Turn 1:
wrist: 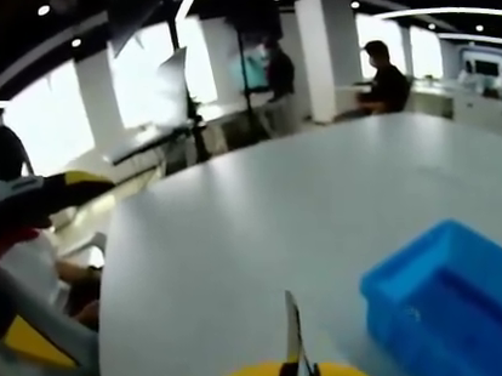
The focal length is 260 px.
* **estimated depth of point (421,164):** 425 mm
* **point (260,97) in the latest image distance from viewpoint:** 2304 mm
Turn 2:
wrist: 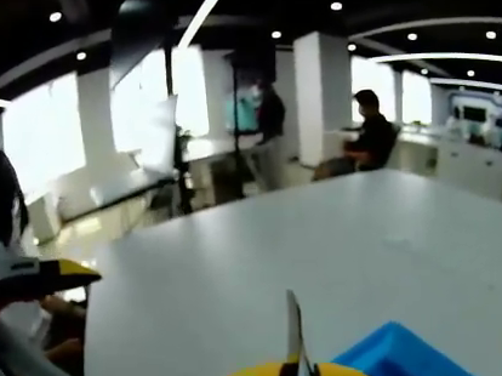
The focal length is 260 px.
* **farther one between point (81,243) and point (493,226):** point (81,243)
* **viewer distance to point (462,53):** 2704 mm
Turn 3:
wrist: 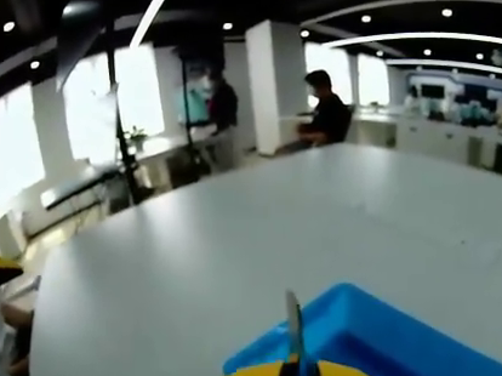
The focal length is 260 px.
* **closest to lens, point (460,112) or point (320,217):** point (320,217)
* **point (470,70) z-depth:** 3453 mm
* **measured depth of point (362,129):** 3015 mm
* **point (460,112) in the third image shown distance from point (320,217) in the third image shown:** 4745 mm
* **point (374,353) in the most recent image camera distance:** 159 mm
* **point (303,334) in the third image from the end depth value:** 178 mm
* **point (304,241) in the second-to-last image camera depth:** 502 mm
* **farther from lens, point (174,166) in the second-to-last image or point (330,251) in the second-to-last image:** point (174,166) in the second-to-last image
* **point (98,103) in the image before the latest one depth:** 3526 mm
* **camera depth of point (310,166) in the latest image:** 757 mm
